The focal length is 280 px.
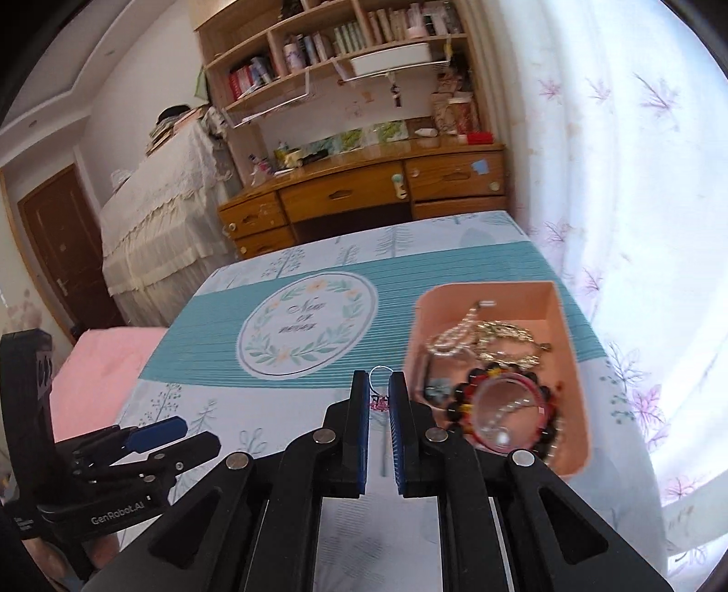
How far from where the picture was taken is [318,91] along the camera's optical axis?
1.186 meters

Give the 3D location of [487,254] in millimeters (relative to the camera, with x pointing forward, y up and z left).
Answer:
(361, 59, -171)

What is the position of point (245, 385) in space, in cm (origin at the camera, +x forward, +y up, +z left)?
(28.6, -9.8, 13.5)

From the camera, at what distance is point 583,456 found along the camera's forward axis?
0.351ft

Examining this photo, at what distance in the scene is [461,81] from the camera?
0.945m

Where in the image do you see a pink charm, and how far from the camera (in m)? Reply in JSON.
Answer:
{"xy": [380, 387], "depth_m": 0.238}

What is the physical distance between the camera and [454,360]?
0.229 meters

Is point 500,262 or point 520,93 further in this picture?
point 520,93

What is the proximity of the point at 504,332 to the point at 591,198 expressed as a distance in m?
0.335

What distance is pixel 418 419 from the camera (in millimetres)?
84

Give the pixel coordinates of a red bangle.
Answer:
(506, 410)

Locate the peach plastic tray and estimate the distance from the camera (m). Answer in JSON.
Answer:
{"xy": [570, 364], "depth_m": 0.158}

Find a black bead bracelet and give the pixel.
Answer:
(460,401)

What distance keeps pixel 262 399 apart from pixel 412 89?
1.440 meters

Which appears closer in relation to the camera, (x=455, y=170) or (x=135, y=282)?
(x=455, y=170)

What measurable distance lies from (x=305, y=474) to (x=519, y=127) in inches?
31.77

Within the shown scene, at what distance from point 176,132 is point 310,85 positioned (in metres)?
0.823

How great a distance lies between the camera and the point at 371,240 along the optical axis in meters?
0.489

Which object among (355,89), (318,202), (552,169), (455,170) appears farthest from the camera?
(355,89)

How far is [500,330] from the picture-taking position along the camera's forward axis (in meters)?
0.236

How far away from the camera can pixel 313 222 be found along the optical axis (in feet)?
3.535
